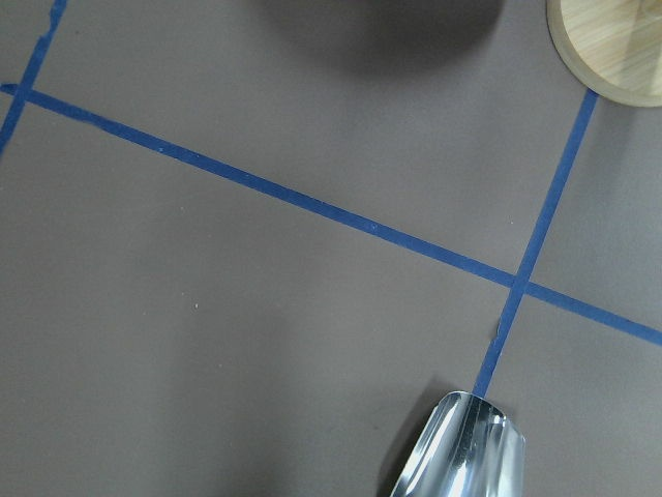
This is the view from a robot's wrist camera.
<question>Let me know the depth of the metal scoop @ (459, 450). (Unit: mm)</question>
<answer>337 mm, roughly.</answer>
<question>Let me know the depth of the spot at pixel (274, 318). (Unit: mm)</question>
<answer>356 mm, roughly.</answer>
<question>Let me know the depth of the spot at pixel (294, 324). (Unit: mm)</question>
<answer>356 mm, roughly.</answer>
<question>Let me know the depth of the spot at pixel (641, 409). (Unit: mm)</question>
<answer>360 mm, roughly.</answer>
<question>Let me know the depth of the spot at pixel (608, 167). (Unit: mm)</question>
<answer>365 mm, roughly.</answer>
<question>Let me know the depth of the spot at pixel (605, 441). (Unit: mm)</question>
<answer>358 mm, roughly.</answer>
